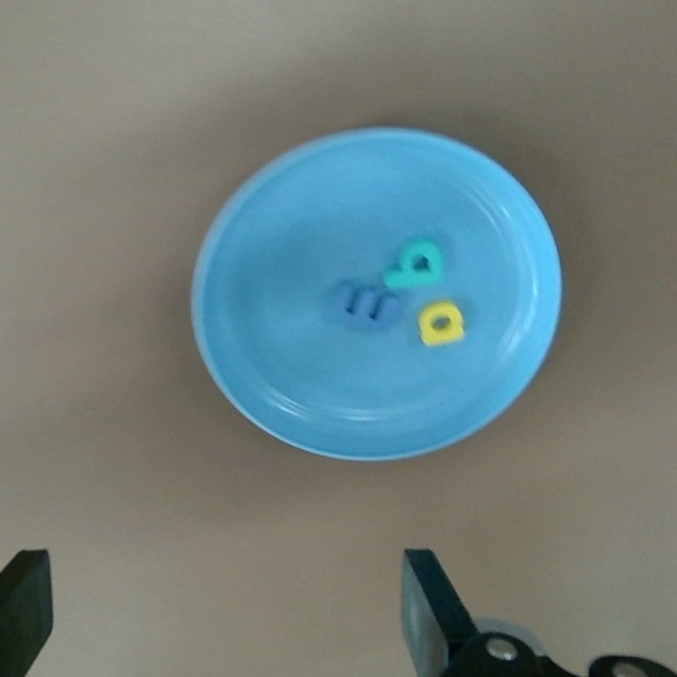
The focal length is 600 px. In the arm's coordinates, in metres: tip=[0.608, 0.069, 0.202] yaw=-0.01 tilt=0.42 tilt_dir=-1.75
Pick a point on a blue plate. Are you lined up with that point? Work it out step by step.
Blue plate: at (279, 268)
Where the gripper would land: (272, 278)
Error right in the image ≈ 0.004 m
Error up in the image ≈ 0.006 m
Image right, in the arm's axes = (cos(yaw), sin(yaw)) = (cos(-0.01), sin(-0.01)) = (1.000, -0.010)
Image up, in the arm's axes = (-sin(yaw), cos(yaw)) = (0.010, 1.000)
Move = error right × image right + error up × image up = 0.004 × (1.000, -0.010) + 0.006 × (0.010, 1.000) = (0.004, 0.006) m
New position = tip + move = (0.608, 0.069) + (0.004, 0.006) = (0.612, 0.075) m
Distance to move = √(0.004² + 0.006²) = 0.007 m
Lined up (within 0.02 m)? 0.007 < 0.02, so yes
